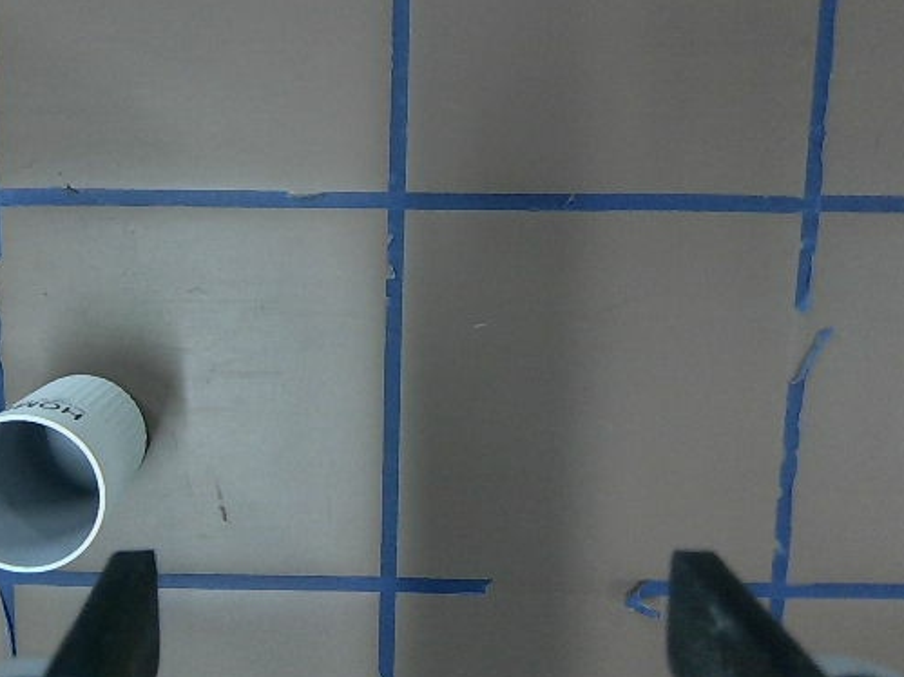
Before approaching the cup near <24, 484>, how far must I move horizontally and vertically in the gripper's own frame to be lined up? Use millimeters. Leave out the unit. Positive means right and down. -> (-202, 105)
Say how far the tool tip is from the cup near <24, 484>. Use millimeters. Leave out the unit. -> 395
